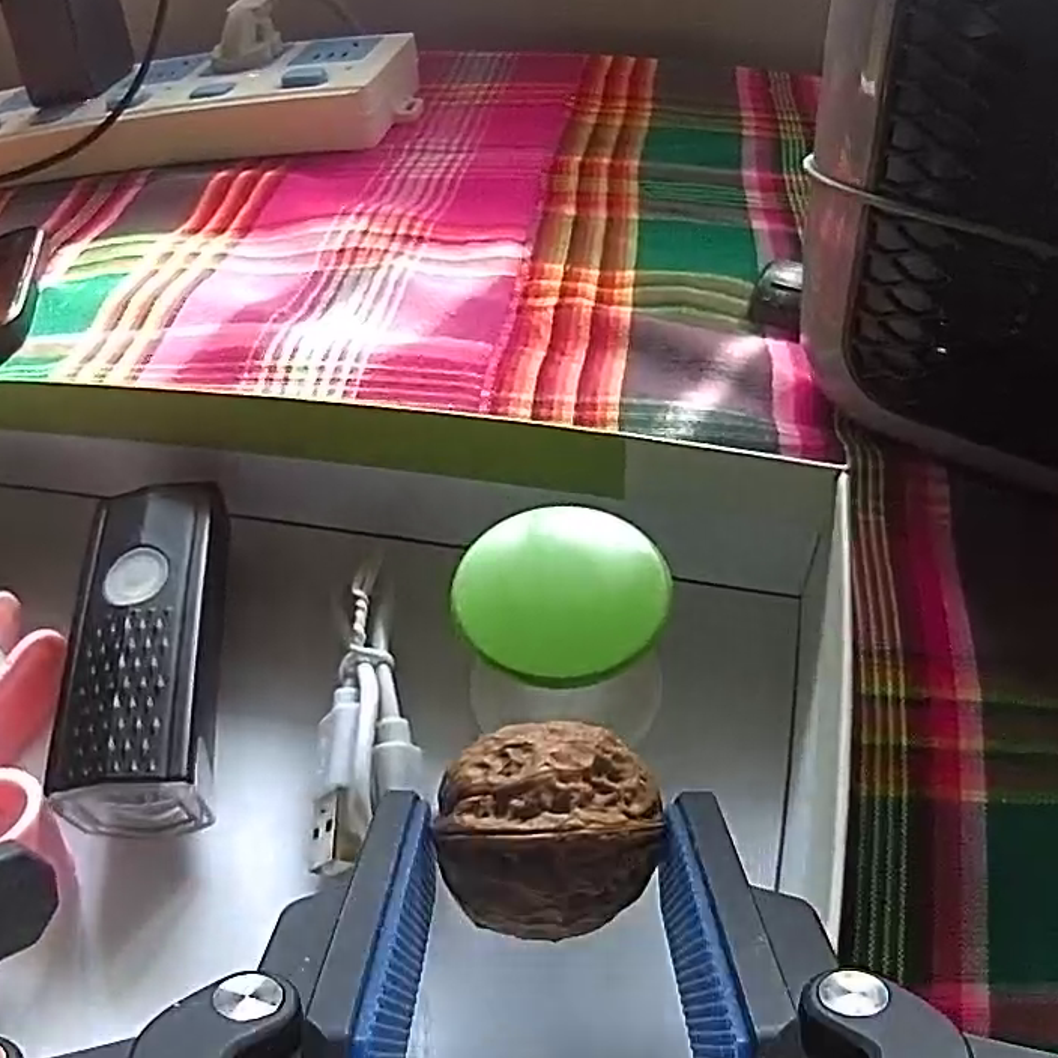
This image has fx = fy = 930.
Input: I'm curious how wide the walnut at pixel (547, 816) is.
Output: Close to 2.8 cm.
